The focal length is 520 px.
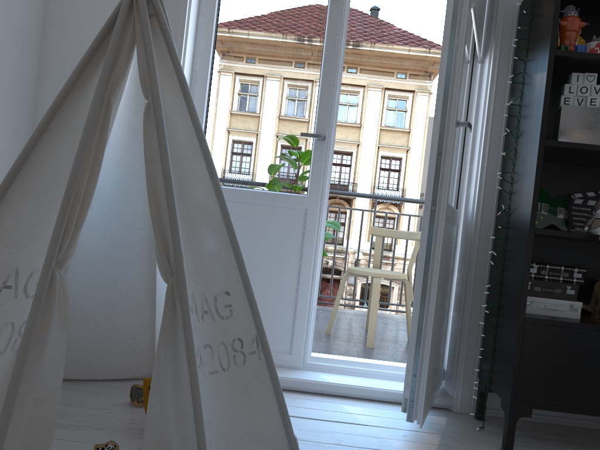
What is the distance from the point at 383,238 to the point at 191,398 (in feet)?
10.8

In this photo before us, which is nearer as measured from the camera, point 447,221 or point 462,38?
point 462,38

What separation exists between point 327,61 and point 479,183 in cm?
84

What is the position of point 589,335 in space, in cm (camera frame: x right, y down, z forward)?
(98, 36, 175)

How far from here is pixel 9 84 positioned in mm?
2018

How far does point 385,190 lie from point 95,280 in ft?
76.2

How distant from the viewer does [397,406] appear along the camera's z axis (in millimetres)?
2116

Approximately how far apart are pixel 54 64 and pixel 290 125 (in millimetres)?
1035

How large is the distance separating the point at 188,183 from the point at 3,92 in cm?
104

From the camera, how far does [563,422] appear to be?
2.12 meters

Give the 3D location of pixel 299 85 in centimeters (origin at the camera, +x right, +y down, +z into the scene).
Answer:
(0, -64, 231)

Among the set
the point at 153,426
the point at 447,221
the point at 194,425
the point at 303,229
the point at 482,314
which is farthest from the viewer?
the point at 303,229

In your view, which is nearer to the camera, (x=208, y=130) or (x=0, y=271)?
(x=0, y=271)

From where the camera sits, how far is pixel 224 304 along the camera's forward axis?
147 cm

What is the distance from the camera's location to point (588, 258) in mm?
2084

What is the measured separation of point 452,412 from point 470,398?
96 millimetres

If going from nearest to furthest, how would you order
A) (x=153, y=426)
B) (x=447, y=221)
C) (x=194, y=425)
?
(x=194, y=425) → (x=153, y=426) → (x=447, y=221)

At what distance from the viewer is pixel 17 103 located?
2.09m

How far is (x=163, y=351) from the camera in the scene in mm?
1294

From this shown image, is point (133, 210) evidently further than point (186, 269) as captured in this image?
Yes

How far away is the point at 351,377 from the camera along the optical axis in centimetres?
226

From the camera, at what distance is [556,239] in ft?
6.85

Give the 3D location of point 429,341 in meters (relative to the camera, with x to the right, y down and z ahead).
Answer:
(0.43, 0.37, 1.72)
